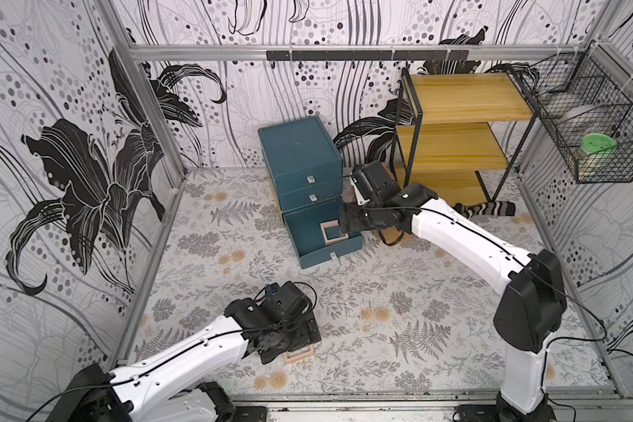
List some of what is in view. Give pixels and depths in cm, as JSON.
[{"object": "green lidded cup", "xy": [591, 143], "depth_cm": 80.6}, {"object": "black wire basket", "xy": [603, 119], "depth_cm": 80.4}]
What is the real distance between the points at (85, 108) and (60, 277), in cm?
36.8
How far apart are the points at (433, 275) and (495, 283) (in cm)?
47.2
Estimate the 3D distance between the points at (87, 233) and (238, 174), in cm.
50.6
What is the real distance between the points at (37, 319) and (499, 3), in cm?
120.9
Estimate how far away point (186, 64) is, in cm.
98.0
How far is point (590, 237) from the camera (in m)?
0.95
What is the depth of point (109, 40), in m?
0.88
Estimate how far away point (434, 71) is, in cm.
101.0
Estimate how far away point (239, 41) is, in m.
0.93
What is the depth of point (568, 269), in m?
1.03
